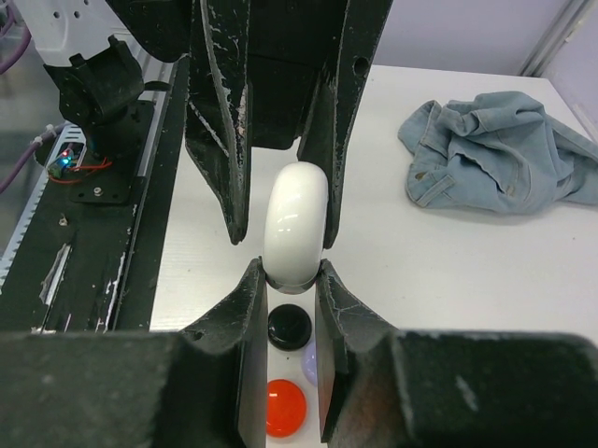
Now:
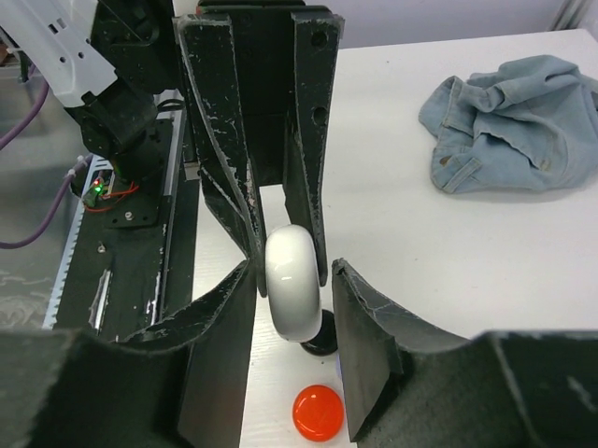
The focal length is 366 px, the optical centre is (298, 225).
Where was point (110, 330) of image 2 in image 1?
[63, 308]
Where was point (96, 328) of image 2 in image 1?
[47, 304]
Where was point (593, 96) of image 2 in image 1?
[554, 134]
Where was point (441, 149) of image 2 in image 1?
[417, 165]
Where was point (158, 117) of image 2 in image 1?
[140, 97]
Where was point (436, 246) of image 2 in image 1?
[406, 255]
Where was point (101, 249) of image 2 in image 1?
[62, 222]
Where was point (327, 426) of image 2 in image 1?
[287, 422]
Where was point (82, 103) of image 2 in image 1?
[69, 64]
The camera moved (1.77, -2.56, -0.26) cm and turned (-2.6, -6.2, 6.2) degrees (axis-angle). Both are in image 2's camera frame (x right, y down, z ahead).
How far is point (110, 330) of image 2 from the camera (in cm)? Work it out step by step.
In image 1: (63, 308)
Lens distortion: small
With the camera's turn undone = (63, 308) rotated by (2.6, 6.2, -6.2) degrees = (126, 307)
Shift in y = 307 - 330 = -23 px
Pixels from centre = 307 - 225 = 82 px
Depth = (focal length * move down - pixels from centre * move ahead) / shift = (366 * (-2.56) - 82 * (-0.26)) / (-23) = (-936.96 - (-21.32)) / (-23) = -915.64 / (-23) = 39.8 cm
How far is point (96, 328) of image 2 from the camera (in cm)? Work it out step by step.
In image 1: (47, 304)
Lens distortion: small
With the camera's turn undone = (47, 304) rotated by (2.6, 6.2, -6.2) degrees = (112, 305)
Shift in y = 305 - 328 = -23 px
Pixels from centre = 305 - 225 = 80 px
Depth = (focal length * move down - pixels from centre * move ahead) / shift = (366 * (-2.56) - 80 * (-0.26)) / (-23) = (-936.96 - (-20.8)) / (-23) = -916.16 / (-23) = 39.8 cm
